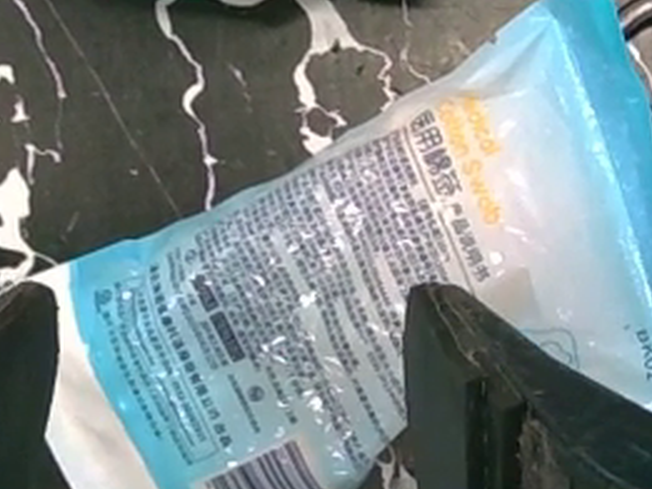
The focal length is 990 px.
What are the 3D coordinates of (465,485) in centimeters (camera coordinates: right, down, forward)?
(1.5, 2.6, 10.9)

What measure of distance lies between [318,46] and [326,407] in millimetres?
86

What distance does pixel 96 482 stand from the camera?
0.811 feet

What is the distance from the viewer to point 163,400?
0.753 ft

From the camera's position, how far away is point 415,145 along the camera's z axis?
0.210 metres

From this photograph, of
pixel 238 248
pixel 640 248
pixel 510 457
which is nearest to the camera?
pixel 510 457

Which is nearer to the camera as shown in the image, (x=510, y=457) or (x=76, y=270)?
(x=510, y=457)

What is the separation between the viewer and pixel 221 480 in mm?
228

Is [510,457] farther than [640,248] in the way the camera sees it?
No

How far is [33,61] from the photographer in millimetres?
254

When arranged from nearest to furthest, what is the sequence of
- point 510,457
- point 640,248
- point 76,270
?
point 510,457, point 640,248, point 76,270

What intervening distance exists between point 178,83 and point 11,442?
0.141 meters

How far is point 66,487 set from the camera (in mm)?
258

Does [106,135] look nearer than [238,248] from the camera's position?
No

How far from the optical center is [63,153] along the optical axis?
0.254 metres

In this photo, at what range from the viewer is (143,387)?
0.758ft

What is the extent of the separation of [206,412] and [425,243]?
66 millimetres

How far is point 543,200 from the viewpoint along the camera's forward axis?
7.79 inches

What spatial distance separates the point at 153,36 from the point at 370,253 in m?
0.084

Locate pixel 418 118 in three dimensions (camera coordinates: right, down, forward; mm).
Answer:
(20, -28, 214)

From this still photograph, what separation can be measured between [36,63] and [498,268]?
0.134 m

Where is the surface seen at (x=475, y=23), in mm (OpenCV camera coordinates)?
(35, -52, 229)

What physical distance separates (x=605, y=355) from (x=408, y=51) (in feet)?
0.276
